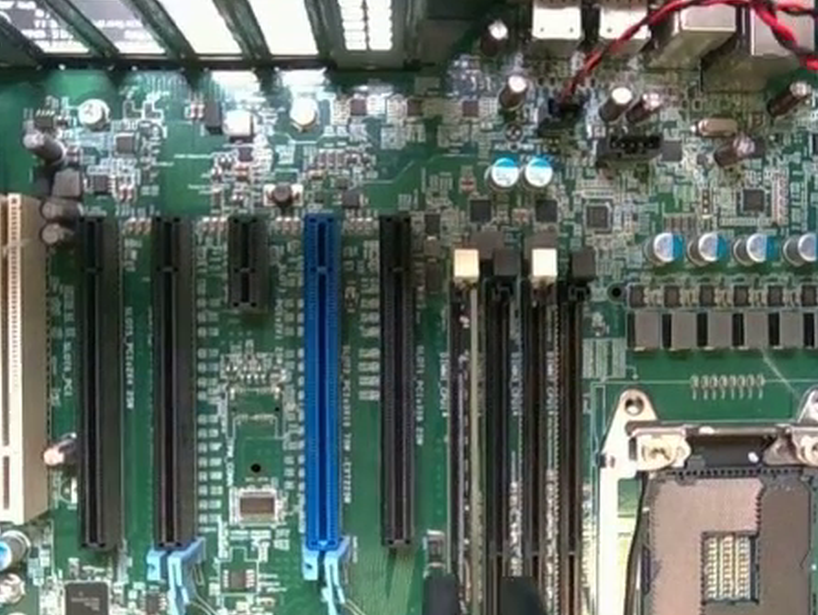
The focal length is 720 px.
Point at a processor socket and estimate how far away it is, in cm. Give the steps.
Location: (729, 549)
Endpoints: (646, 568), (809, 568)
Size in the image = 809 - 646 = 163 px
Physical size ≈ 4.9 cm
Distance from the camera = focal length × physical size / size in the image = 720 × 4.9 / 163 = 21.6 cm
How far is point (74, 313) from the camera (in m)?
0.199
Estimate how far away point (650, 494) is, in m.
0.206
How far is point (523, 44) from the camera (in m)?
0.202
